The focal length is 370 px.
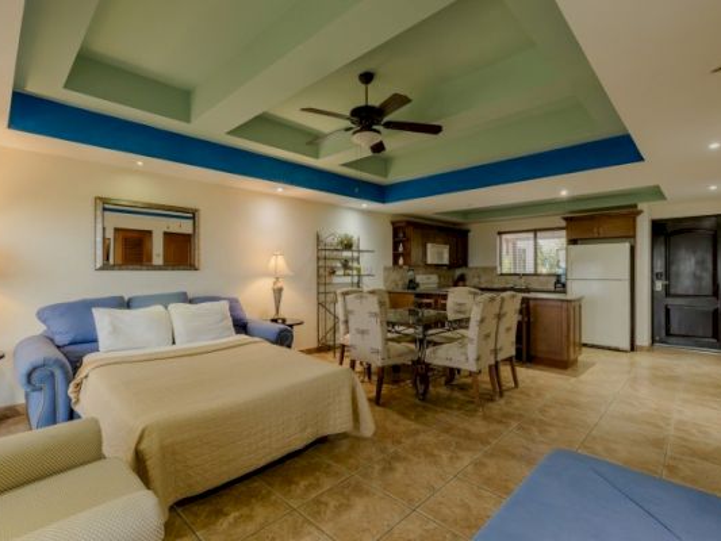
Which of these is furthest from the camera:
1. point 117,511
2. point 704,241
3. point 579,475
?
point 704,241

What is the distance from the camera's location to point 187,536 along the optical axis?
5.59ft

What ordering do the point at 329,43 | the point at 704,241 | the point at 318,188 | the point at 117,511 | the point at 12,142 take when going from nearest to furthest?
the point at 117,511
the point at 329,43
the point at 12,142
the point at 318,188
the point at 704,241

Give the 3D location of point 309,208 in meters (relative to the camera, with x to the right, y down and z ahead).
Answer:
(-0.77, -0.91, 5.41)

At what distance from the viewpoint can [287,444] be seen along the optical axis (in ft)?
7.31

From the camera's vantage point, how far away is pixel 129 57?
2663 mm

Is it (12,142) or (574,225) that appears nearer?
(12,142)

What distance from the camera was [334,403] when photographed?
8.34ft

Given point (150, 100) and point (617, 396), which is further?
point (617, 396)

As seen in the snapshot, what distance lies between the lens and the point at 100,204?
3.50 m

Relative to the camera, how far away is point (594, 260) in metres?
6.07

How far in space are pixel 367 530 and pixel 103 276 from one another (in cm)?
334

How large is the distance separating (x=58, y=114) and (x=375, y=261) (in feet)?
15.4

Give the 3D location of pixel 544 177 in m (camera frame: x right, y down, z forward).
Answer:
(2.08, -1.05, 4.29)

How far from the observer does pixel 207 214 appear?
432 centimetres

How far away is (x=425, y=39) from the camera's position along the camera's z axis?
8.41 feet

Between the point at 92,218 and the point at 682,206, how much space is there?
791 centimetres

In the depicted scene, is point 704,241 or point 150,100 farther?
point 704,241

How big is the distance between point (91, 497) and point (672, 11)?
9.67 ft

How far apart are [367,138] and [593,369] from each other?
13.3ft

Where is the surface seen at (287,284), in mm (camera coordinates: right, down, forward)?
(-1036, 198, 5144)

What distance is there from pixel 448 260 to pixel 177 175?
5341 millimetres

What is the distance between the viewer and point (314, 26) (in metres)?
1.99
